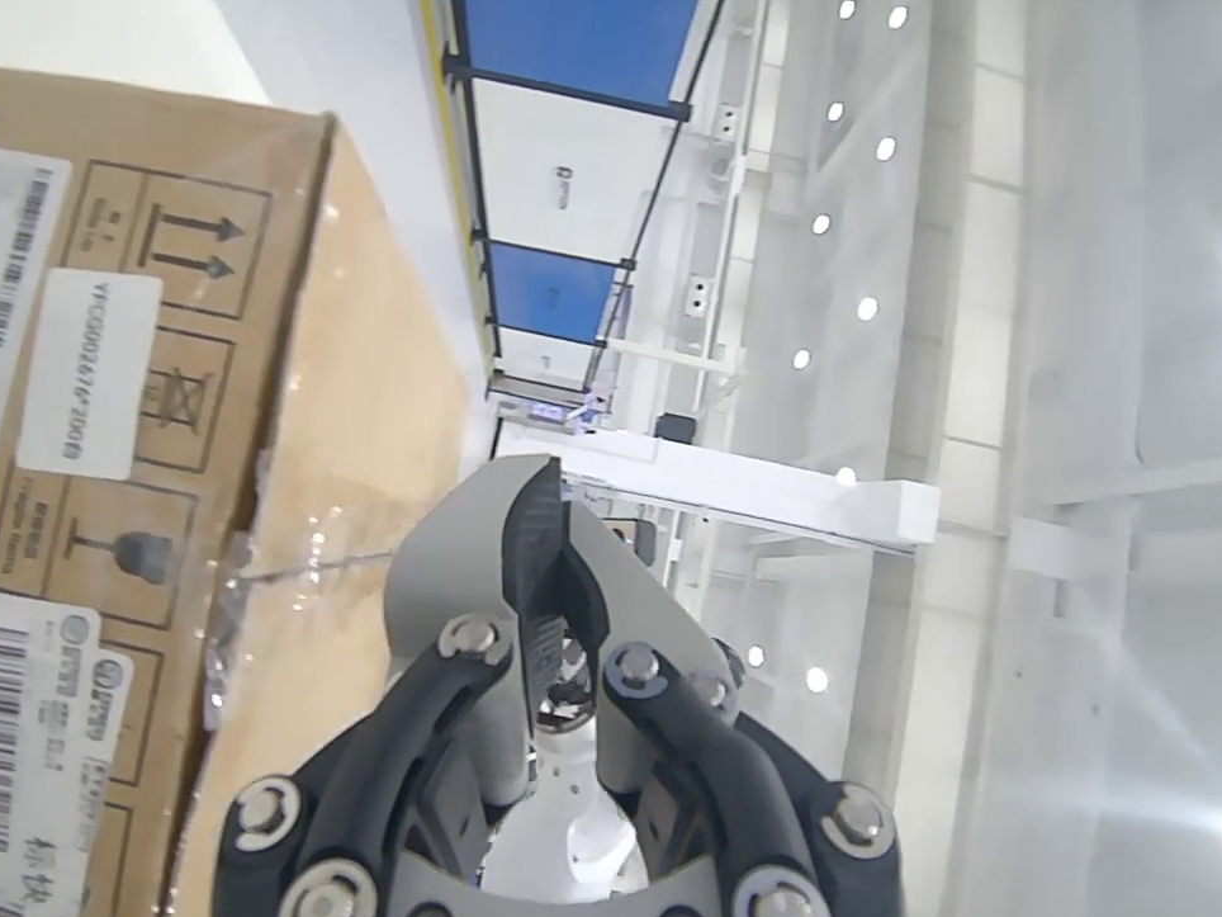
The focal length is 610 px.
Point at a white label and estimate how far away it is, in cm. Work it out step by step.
Position in the image: (94, 338)
Endpoints: (31, 363), (144, 382)
Apparent size = √((144 - 31)² + (382 - 363)²) = 115 px
Physical size ≈ 2.4 cm
Depth = focal length · physical size / apparent size = 610 · 2.4 / 115 = 12.7 cm
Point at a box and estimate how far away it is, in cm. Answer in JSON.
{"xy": [43, 338], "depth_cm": 12.0}
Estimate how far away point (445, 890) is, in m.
0.06
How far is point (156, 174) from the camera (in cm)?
12.4
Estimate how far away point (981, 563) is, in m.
4.11
